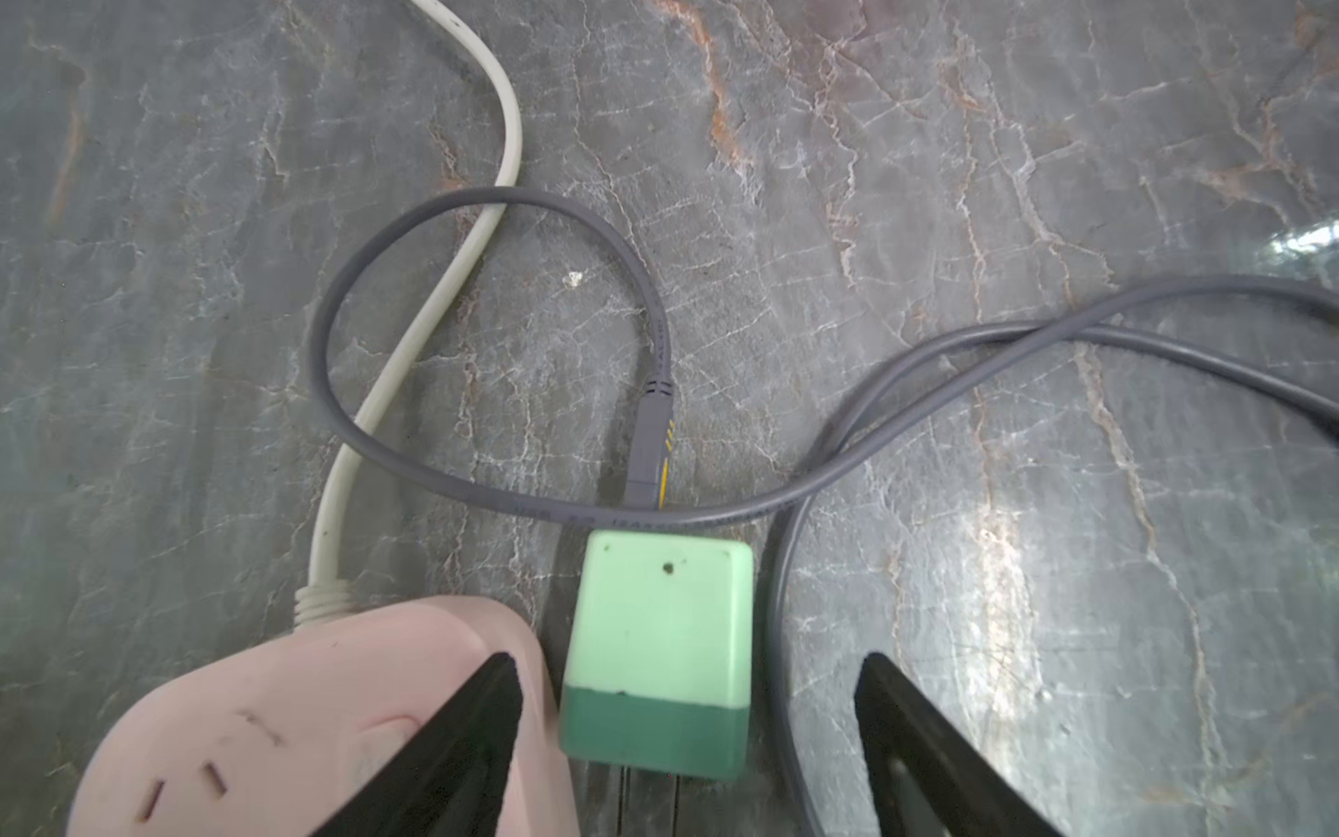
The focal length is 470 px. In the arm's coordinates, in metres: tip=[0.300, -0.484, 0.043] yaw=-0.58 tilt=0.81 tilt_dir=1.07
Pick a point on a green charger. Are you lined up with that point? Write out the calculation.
Green charger: at (659, 622)
Going straight down, the gripper lands at: (684, 672)
Gap right in the image ≈ -0.006 m
Gap up in the image ≈ 0.009 m
Image right, in the arm's axes = (cos(yaw), sin(yaw)) = (cos(-0.58), sin(-0.58)) = (0.836, -0.548)
Image up, in the arm's axes = (-sin(yaw), cos(yaw)) = (0.548, 0.836)
Move = gap right · image right + gap up · image up = -0.006 · (0.836, -0.548) + 0.009 · (0.548, 0.836) = (0.000, 0.011) m
New position = tip + move = (0.300, -0.484) + (0.000, 0.011) = (0.300, -0.473) m
Distance to move = √(0.000² + 0.011²) = 0.011 m
Lined up (within 0.02 m)? 0.011 < 0.02, so yes
